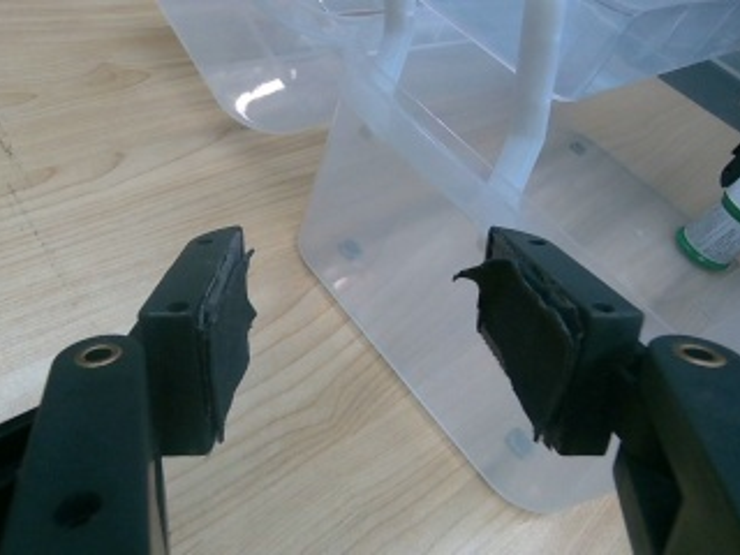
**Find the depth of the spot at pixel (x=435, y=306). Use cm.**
Estimated at 20.2 cm.

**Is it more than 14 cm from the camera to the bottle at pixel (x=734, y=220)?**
Yes.

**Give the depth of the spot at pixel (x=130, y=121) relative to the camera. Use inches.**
10.4 in from the camera.

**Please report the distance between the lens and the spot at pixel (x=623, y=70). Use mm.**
I'd say 164 mm.

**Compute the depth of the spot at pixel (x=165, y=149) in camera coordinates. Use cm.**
26.0 cm from the camera.

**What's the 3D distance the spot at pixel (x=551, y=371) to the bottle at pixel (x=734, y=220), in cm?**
Around 32.8 cm, point to point.

